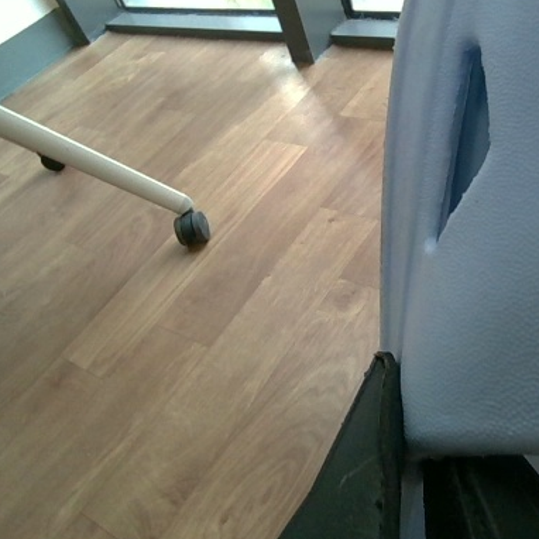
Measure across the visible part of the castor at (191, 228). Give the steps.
Real size ≈ 5.9 cm
Endpoints: (186, 212), (197, 245)
Size in the image = √((197 - 186)² + (245 - 212)²) = 35 px
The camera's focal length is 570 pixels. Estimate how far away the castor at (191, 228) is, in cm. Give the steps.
Depth = focal length · real size / size in the image = 570 · 5.9 / 35 = 96.1 cm
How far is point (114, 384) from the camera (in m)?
0.783
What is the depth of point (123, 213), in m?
1.076
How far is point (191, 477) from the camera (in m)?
0.658
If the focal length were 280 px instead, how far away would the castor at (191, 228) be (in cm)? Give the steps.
Depth = focal length · real size / size in the image = 280 · 5.9 / 35 = 47.2 cm
